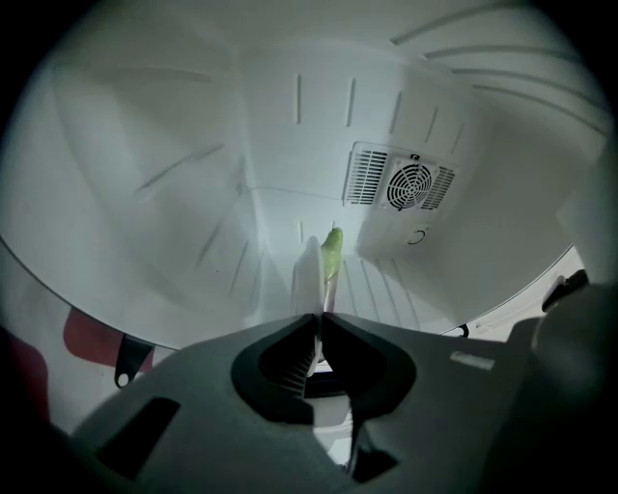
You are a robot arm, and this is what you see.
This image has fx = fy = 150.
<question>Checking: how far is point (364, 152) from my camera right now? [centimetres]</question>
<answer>Approx. 17.8 centimetres.</answer>
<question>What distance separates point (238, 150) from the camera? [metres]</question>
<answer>Approx. 0.163 metres.</answer>
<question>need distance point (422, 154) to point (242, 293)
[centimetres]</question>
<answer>Approx. 35.1 centimetres.</answer>
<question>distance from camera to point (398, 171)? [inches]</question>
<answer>Approx. 7.7 inches.</answer>
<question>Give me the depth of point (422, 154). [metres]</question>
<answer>Approx. 0.171 metres.</answer>
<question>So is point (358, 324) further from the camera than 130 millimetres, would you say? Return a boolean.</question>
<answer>False</answer>
